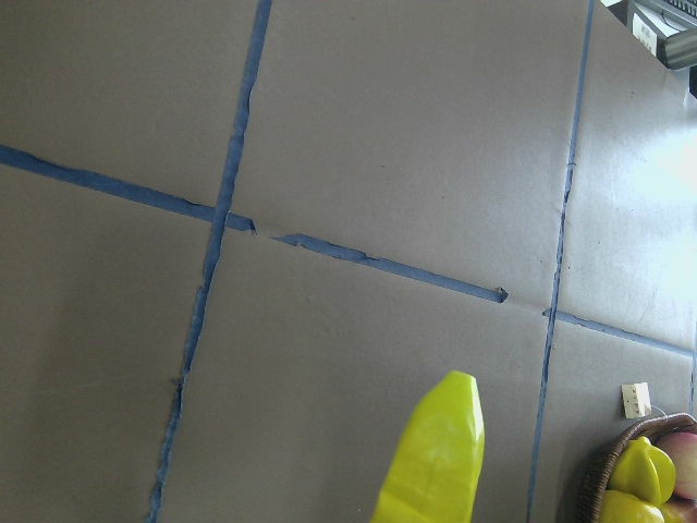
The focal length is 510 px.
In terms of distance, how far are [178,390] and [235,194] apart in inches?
5.26

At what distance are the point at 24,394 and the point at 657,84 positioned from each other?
829 millimetres

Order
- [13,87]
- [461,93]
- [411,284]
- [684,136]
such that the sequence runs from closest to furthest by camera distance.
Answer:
[13,87]
[411,284]
[461,93]
[684,136]

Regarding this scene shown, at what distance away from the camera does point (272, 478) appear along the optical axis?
359 mm

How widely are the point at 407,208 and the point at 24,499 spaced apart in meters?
0.331

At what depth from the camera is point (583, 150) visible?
1.974 ft

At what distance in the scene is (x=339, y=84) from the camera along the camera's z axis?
396mm

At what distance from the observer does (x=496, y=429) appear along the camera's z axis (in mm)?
502

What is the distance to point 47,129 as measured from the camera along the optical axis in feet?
0.919

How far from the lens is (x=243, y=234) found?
1.141 feet

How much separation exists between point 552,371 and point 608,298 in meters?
0.144

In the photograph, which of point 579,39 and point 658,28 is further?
point 658,28

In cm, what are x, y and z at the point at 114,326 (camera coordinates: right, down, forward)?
(-13.9, 3.7, 30.0)

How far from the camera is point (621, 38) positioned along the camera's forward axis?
0.660 metres

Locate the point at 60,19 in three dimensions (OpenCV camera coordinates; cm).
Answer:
(-16.3, -13.9, 28.4)

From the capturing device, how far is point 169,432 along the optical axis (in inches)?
12.51

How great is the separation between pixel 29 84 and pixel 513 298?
1.453 feet

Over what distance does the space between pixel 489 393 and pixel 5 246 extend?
417mm

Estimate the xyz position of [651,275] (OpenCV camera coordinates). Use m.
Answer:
(0.421, 0.015, 0.703)

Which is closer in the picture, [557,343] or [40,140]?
[40,140]

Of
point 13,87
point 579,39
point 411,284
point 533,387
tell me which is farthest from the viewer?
point 579,39

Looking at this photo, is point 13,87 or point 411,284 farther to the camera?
point 411,284

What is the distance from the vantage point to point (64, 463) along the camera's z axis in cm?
28.3
